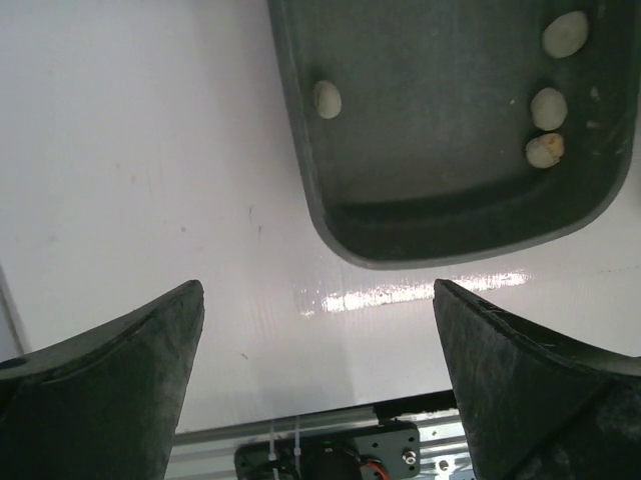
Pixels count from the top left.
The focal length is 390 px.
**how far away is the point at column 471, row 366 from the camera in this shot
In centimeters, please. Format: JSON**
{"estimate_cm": 11}

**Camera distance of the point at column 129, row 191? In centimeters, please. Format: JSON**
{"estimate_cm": 33}

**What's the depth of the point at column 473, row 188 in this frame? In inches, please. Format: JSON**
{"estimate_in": 14}

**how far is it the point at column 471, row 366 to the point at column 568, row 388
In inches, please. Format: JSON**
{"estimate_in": 2}

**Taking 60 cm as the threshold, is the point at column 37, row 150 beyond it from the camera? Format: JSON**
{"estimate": false}

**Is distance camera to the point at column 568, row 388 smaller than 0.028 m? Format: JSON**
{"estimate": false}

